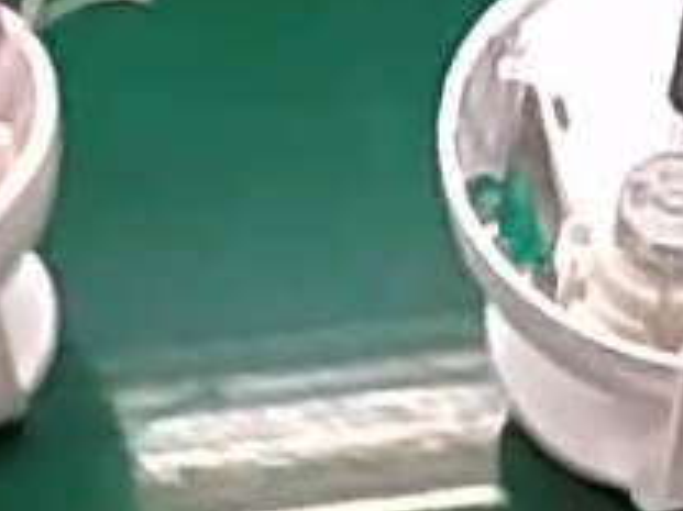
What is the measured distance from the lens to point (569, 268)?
479 mm

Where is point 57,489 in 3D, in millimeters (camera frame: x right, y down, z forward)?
(-71, 58, 586)

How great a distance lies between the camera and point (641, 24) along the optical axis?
1.700ft

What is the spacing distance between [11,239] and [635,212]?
155 mm

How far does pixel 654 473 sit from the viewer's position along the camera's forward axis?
1.719ft

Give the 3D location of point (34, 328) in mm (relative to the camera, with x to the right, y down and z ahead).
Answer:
(-76, 18, 578)

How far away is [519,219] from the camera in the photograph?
51.0 cm

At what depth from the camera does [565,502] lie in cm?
58.0

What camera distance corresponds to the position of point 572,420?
533 mm

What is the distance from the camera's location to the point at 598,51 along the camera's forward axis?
51.7 centimetres

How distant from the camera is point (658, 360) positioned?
46.9 cm

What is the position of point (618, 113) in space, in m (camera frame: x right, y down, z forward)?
(0.061, -0.031, 0.510)

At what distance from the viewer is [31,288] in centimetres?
58.2
